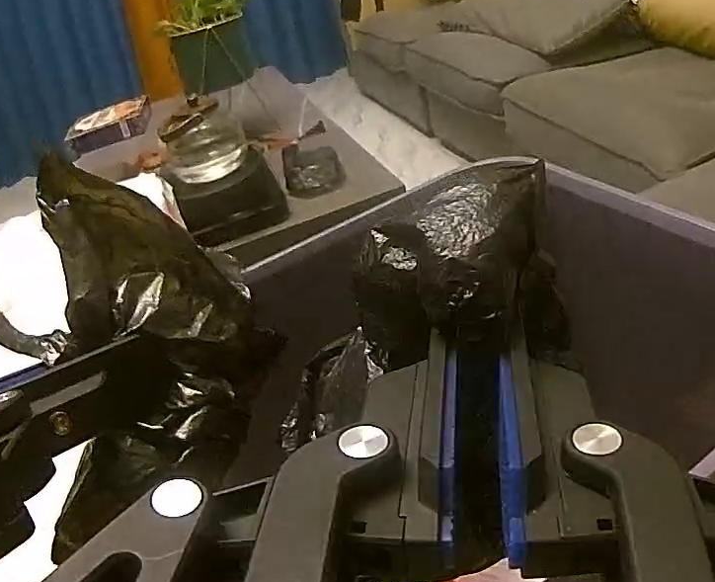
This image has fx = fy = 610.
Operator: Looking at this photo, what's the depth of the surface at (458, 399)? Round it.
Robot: Approximately 9 cm.
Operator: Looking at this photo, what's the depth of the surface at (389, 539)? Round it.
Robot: Approximately 7 cm.
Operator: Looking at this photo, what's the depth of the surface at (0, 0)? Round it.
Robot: Approximately 254 cm.
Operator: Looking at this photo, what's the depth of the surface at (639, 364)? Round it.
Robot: Approximately 28 cm.
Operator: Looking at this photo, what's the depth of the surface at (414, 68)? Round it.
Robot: Approximately 193 cm.
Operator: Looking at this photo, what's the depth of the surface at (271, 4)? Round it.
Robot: Approximately 302 cm.
